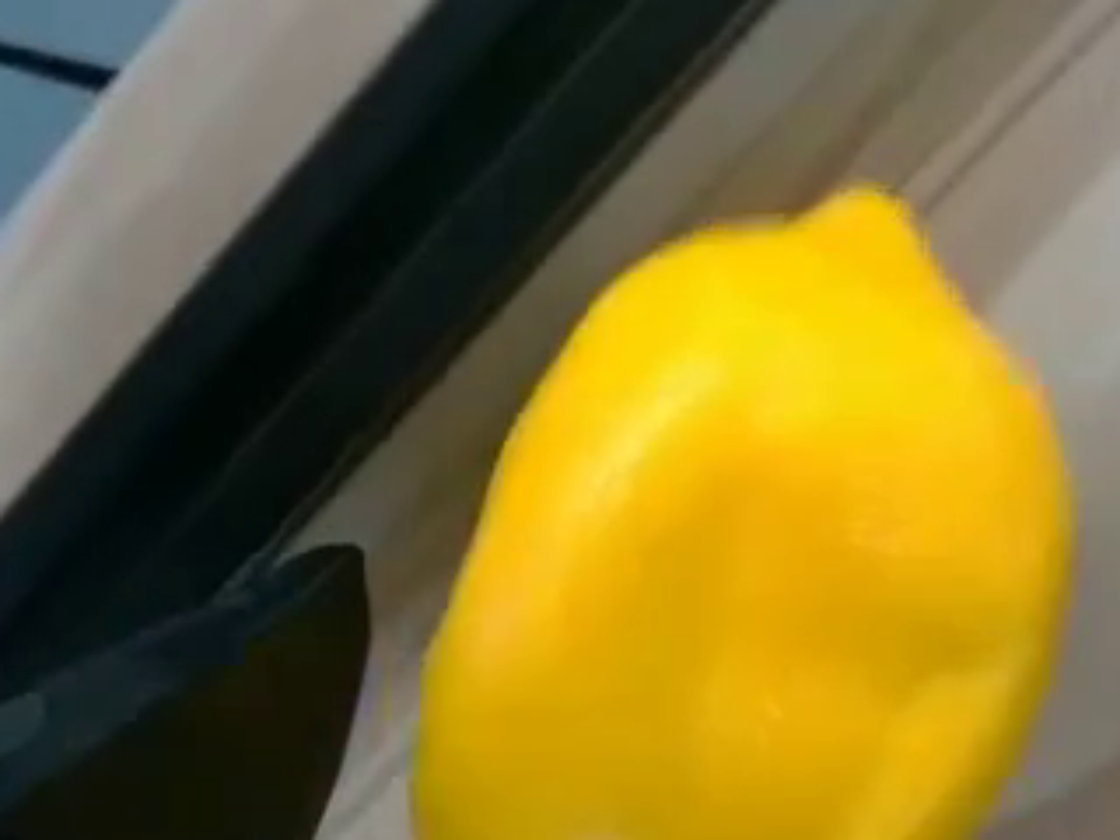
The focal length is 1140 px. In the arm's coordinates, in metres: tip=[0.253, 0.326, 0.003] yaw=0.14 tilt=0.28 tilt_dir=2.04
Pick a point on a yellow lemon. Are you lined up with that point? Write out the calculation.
Yellow lemon: pixel (743, 610)
Spot straight below the gripper: (784, 606)
Gap right in the image ≈ -0.003 m
Gap up in the image ≈ 0.008 m
Image right, in the arm's axes = (cos(yaw), sin(yaw)) = (cos(0.14), sin(0.14)) = (0.990, 0.140)
Image up, in the arm's axes = (-sin(yaw), cos(yaw)) = (-0.140, 0.990)
Move = gap right * image right + gap up * image up = -0.003 * (0.990, 0.140) + 0.008 * (-0.140, 0.990) = (-0.004, 0.007) m
Goal = tip + move = (0.253, 0.326) + (-0.004, 0.007) = (0.249, 0.333) m
Distance to move = sqrt((-0.004)^2 + 0.007^2) = 0.008 m
Lined up (within 0.02 m)? 0.008 < 0.02, so yes
